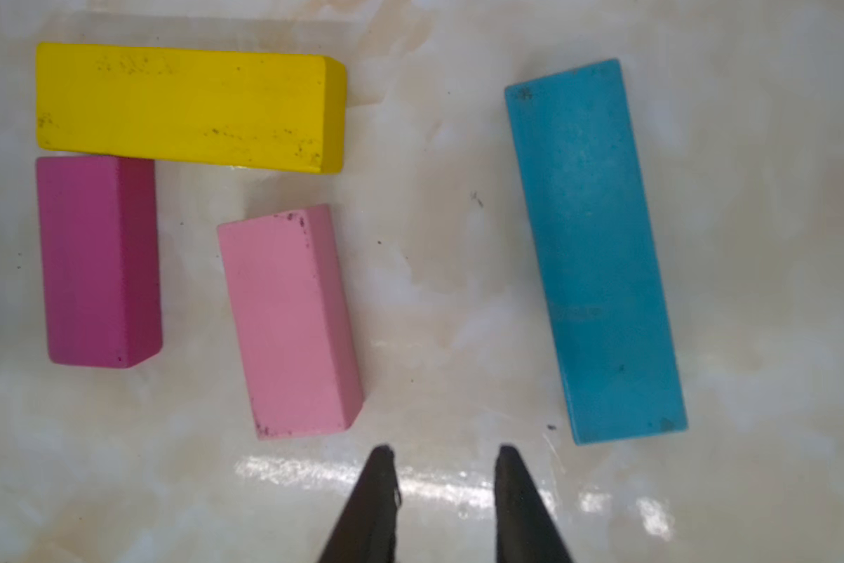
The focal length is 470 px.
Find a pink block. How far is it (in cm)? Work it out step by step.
Location: (95, 192)
Edge pixels: (94, 156), (104, 366)
Apparent size = sqrt((104 - 94)^2 + (366 - 156)^2) = 210 px
Real size: about 6.0 cm
Distance = focal length * real size / apparent size = 470 * 6.0 / 210 = 13.4 cm
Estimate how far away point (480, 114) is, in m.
0.139
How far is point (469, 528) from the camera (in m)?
0.148
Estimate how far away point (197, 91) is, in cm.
13.4
